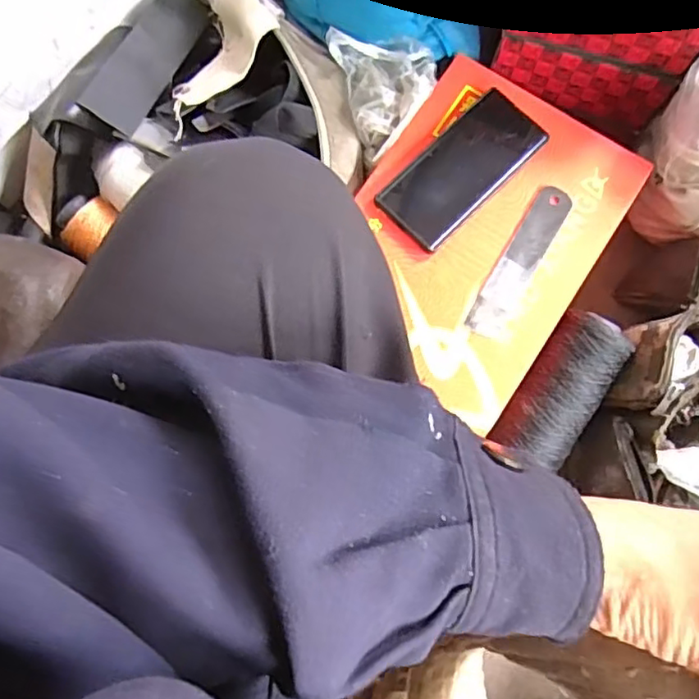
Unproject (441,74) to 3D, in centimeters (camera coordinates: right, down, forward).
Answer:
(8.6, -25.7, 57.0)

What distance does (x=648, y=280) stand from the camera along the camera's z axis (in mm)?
630

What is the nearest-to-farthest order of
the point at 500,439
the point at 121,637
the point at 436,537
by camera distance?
1. the point at 121,637
2. the point at 436,537
3. the point at 500,439

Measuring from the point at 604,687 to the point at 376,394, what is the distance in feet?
0.56

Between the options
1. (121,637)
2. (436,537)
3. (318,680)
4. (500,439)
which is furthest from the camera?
(500,439)

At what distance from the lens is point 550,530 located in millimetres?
224

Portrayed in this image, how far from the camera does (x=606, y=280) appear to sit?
2.154ft

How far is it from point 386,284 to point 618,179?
0.36 m

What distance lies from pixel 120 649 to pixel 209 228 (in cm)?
16.0

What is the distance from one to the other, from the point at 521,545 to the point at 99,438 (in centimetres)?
14.8

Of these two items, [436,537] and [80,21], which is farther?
[80,21]

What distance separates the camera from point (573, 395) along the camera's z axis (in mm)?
552

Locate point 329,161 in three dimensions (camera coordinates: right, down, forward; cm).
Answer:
(-1.8, -17.0, 55.0)

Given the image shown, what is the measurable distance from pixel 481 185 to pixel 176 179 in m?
0.35

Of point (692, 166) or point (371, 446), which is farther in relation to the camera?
point (692, 166)

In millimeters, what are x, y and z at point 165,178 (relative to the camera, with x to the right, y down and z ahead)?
(-82, -76, 273)

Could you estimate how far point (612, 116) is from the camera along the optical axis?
1.935ft

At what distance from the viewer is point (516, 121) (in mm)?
555

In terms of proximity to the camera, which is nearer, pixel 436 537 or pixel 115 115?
pixel 436 537

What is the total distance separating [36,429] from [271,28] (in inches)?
18.50

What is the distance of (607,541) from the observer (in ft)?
0.76

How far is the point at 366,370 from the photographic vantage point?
30.4 cm

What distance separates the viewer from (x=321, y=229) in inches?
10.45
